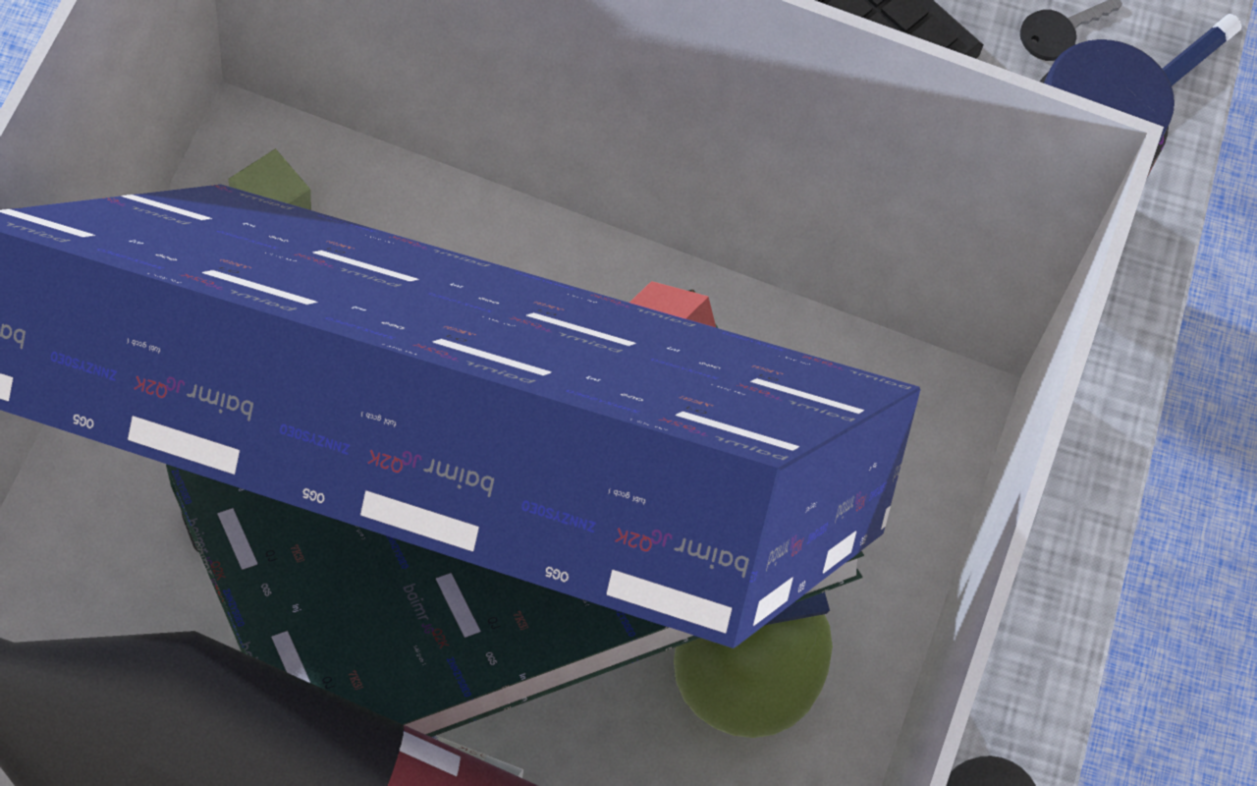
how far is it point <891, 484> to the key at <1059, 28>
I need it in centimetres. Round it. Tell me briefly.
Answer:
My estimate is 40 cm.
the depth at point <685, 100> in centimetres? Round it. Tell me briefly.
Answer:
It's roughly 111 cm from the lens.
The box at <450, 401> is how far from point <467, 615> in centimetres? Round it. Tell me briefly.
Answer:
They're about 19 cm apart.
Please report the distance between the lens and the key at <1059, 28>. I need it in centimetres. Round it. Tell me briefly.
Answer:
Its depth is about 129 cm.
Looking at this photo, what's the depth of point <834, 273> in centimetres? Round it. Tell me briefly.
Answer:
Close to 119 cm.
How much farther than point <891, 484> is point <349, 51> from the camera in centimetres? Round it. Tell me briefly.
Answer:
That's about 20 cm.
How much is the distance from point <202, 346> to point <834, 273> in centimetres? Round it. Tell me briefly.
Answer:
I get 41 cm.
